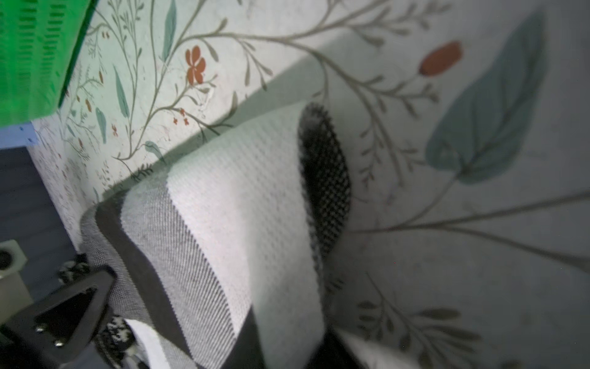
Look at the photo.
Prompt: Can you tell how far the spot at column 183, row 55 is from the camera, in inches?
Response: It's about 4.0 in away.

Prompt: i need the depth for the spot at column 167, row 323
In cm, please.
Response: The depth is 8.4 cm.

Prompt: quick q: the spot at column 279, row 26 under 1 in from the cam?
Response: no

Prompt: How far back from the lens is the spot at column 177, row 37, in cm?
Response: 10.2 cm.

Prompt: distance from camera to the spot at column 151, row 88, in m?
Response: 0.127 m from the camera.

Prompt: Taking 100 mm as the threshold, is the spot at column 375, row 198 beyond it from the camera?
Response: no

